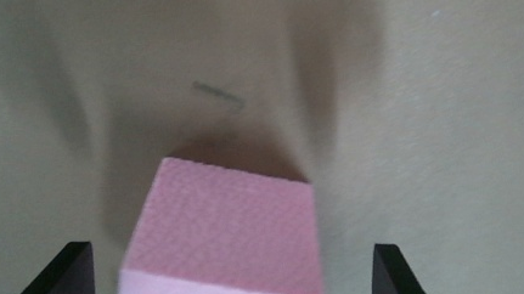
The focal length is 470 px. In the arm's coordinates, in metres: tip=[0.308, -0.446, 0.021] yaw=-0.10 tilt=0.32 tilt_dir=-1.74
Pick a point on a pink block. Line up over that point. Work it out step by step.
Pink block: pixel (223, 283)
Going straight down, the gripper lands at: (233, 270)
Gap right in the image ≈ 0.001 m
Gap up in the image ≈ 0.022 m, ignoring height (the point only appears below the landing spot because of the viewpoint)
Image right, in the arm's axes = (cos(yaw), sin(yaw)) = (cos(-0.10), sin(-0.10)) = (0.995, -0.100)
Image up, in the arm's axes = (-sin(yaw), cos(yaw)) = (0.100, 0.995)
Move = gap right × image right + gap up × image up = 0.001 × (0.995, -0.100) + 0.022 × (0.100, 0.995) = (0.003, 0.022) m
Goal = tip + move = (0.308, -0.446) + (0.003, 0.022) = (0.311, -0.424) m
Distance to move = √(0.003² + 0.022²) = 0.022 m
Lined up before the move (within 0.02 m)? 0.022 ≥ 0.02, so no
